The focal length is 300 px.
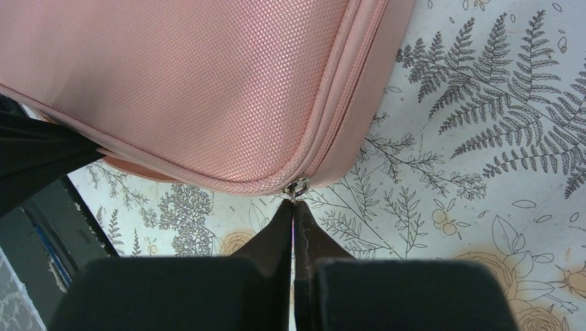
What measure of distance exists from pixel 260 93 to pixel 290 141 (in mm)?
23

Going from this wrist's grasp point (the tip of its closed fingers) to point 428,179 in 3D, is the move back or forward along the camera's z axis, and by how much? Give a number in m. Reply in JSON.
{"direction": "forward", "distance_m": 0.052}

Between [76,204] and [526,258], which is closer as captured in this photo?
[526,258]

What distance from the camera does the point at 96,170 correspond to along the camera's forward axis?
294 mm

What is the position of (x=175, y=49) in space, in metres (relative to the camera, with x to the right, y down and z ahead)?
(-0.054, -0.053, 0.133)

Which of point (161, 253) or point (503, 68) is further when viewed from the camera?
point (161, 253)

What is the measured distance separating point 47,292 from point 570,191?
0.46 meters

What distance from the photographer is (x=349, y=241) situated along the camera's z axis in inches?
8.60

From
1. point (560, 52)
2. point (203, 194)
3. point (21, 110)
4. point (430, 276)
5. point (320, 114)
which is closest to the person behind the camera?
point (430, 276)

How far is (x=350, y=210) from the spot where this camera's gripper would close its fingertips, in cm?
8.1

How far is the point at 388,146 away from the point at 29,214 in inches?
14.83

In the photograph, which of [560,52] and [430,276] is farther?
[560,52]

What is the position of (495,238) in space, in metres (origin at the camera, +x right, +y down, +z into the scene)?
(0.128, 0.045, 0.190)

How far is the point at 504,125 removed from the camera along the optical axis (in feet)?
0.61

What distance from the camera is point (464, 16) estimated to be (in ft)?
0.64

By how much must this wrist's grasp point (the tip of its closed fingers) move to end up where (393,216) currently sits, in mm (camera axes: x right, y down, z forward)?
(69, 15, 60)

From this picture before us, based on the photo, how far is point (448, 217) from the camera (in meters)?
0.20

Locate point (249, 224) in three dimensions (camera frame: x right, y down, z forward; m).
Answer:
(-0.038, 0.045, 0.243)

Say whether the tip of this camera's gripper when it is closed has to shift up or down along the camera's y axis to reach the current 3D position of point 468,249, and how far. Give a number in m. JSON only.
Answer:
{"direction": "down", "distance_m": 0.035}

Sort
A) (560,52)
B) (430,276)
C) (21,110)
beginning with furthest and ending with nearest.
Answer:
(21,110), (560,52), (430,276)

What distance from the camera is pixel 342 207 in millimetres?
220

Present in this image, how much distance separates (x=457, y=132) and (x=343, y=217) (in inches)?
3.80

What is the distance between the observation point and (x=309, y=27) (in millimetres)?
113

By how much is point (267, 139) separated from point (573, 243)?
195 mm

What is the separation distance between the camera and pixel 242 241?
0.24m

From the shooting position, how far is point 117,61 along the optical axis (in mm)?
147

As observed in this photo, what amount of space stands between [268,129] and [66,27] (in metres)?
0.13
